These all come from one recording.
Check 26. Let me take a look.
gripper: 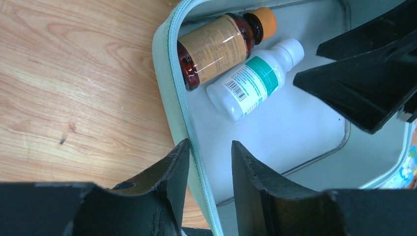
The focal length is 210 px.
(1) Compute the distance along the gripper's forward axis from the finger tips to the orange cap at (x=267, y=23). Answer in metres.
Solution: 0.106
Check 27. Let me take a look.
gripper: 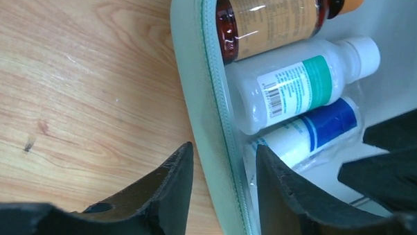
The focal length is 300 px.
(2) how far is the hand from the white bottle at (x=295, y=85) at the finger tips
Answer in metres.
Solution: 0.056
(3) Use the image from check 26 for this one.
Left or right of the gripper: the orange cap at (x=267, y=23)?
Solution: right
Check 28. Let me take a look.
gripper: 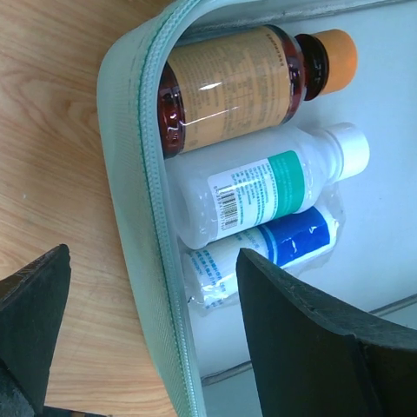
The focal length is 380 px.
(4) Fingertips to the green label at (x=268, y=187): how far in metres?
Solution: 0.059
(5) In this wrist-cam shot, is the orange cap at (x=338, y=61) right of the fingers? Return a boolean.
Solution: True
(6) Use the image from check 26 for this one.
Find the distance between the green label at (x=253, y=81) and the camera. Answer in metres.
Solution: 0.189
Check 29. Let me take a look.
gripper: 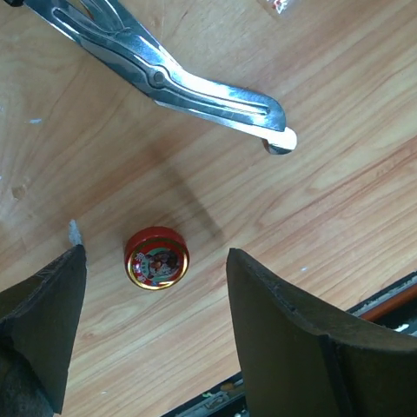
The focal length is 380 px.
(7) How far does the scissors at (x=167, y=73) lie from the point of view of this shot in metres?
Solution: 0.119
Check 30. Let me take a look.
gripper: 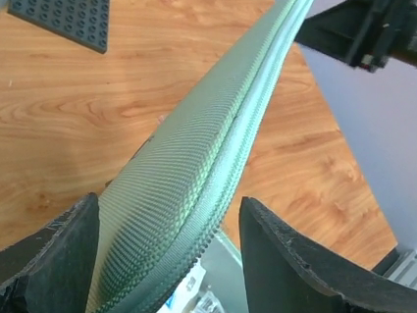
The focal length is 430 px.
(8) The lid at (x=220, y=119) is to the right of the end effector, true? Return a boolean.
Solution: True
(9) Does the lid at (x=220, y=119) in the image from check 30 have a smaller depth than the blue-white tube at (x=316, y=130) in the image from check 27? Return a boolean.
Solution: True
